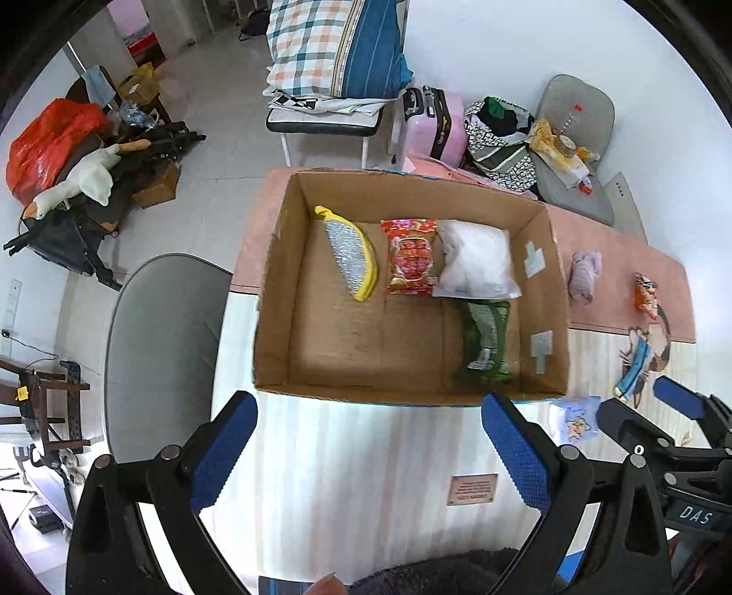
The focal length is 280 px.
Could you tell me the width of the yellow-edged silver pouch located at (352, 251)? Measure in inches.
Just about 1.9 in.
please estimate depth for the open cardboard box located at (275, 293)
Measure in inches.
The depth is 11.6 in.
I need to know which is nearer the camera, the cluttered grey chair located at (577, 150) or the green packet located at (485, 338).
That's the green packet.
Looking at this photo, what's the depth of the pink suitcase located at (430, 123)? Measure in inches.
Approximately 30.7 in.
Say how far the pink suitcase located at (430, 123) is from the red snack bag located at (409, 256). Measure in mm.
The distance is about 724 mm.
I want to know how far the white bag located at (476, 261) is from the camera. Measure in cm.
That's 32.8 cm.
